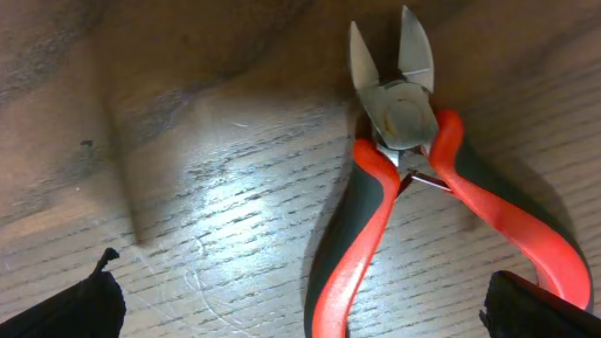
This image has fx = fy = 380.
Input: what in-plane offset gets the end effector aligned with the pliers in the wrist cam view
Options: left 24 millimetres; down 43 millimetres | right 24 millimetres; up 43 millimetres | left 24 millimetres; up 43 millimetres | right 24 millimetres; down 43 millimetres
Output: right 24 millimetres; up 43 millimetres
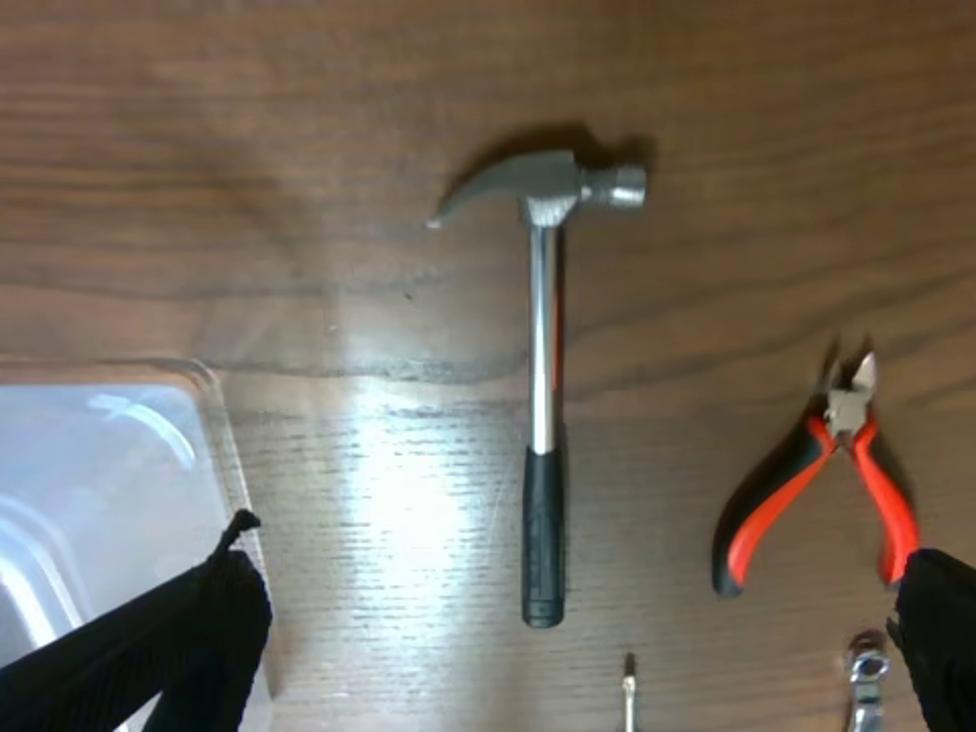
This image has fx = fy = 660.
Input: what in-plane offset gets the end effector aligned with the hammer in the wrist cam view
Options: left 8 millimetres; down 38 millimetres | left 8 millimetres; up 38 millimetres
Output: left 8 millimetres; up 38 millimetres
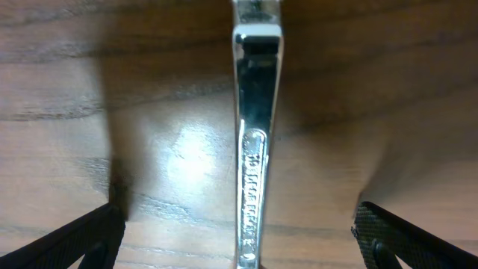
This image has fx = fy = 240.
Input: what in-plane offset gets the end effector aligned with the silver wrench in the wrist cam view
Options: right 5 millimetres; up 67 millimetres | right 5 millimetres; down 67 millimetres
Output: right 5 millimetres; up 67 millimetres
